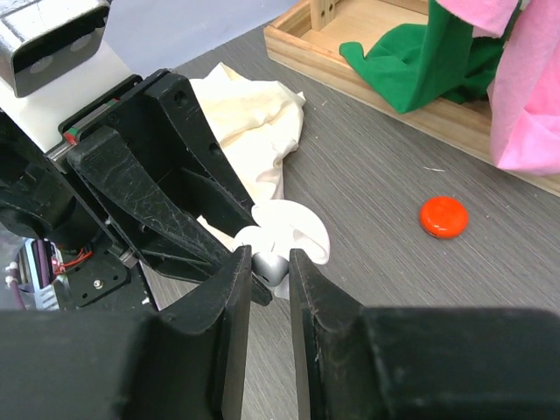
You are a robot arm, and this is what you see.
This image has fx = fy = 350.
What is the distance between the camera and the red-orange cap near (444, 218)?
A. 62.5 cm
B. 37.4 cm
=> B. 37.4 cm
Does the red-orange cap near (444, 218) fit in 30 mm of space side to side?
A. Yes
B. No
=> B. No
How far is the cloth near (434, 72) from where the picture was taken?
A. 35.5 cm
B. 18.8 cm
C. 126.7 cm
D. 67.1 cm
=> A. 35.5 cm
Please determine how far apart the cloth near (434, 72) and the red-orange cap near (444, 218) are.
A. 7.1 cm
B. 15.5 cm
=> B. 15.5 cm
